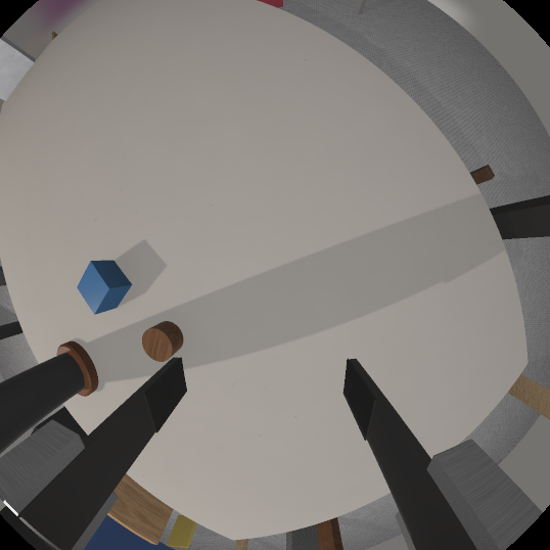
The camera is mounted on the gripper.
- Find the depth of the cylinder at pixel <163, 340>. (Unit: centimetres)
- 20.0 centimetres, roughly.
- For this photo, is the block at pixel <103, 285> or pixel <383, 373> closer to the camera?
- The block at pixel <103, 285> is the nearer one.
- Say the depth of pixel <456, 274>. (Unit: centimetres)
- 21.7 centimetres.
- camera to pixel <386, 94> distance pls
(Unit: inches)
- Pixel <386, 94> sits about 8.1 inches away.
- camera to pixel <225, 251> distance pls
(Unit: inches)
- 8.8 inches from the camera.
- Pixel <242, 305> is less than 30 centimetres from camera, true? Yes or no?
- yes
